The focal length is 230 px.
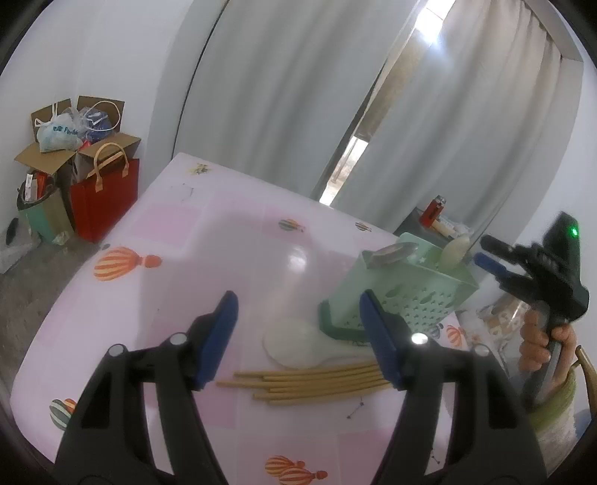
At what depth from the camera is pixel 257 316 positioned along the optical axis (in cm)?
25.9

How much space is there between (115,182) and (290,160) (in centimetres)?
83.3

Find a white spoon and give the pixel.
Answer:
(295, 345)

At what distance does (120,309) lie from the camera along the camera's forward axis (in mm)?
181

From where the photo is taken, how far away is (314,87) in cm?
90.9

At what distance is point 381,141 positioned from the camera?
107.5cm

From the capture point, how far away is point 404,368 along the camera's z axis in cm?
6.6

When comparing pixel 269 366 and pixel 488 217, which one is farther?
pixel 488 217

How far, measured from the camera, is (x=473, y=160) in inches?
44.51

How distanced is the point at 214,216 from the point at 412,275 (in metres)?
0.301

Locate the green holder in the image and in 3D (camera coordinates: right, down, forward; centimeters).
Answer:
(403, 299), at (11.6, 6.8, 23.2)

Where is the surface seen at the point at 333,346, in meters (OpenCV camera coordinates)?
(0.042, 0.137, 0.266)

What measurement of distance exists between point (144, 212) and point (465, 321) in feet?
5.983

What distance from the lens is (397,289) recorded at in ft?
0.731

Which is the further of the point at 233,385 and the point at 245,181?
the point at 245,181

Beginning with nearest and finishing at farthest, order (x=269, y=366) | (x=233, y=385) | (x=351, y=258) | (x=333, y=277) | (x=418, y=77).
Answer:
(x=233, y=385) → (x=269, y=366) → (x=333, y=277) → (x=351, y=258) → (x=418, y=77)

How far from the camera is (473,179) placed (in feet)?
4.008

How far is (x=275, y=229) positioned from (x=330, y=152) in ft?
2.680

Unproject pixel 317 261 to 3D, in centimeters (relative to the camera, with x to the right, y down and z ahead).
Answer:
(3.0, 3.8, 38.6)
